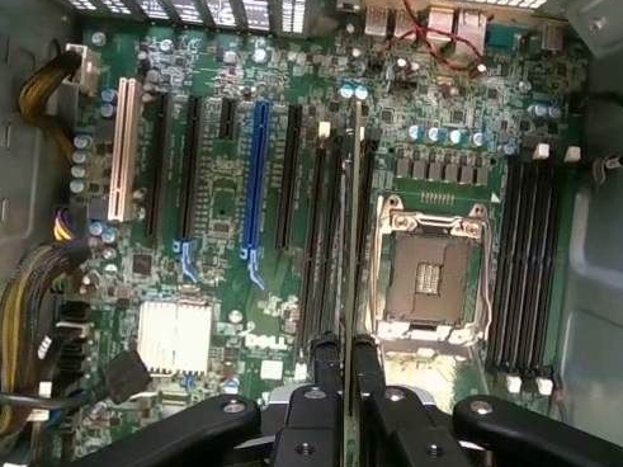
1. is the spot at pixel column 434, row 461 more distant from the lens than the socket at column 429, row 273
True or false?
false
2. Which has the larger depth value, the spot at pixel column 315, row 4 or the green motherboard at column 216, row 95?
Comparing the spot at pixel column 315, row 4 with the green motherboard at column 216, row 95, the object at greater depth is the green motherboard at column 216, row 95.
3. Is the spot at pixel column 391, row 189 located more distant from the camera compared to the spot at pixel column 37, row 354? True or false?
true
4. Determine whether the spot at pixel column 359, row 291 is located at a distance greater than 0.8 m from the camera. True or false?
false
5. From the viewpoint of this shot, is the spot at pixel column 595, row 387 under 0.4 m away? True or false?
true
